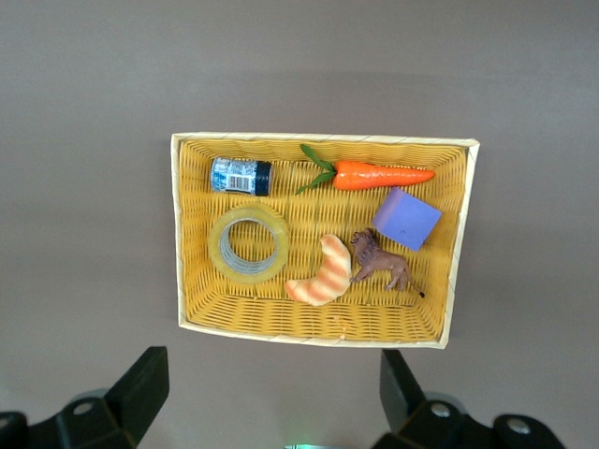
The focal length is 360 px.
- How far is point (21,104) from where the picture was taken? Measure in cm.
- 52.3cm
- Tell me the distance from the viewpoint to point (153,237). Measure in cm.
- 56.1cm
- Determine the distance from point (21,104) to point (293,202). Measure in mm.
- 421mm
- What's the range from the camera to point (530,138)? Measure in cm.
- 50.3cm
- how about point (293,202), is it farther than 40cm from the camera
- yep
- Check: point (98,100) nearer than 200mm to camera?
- nope
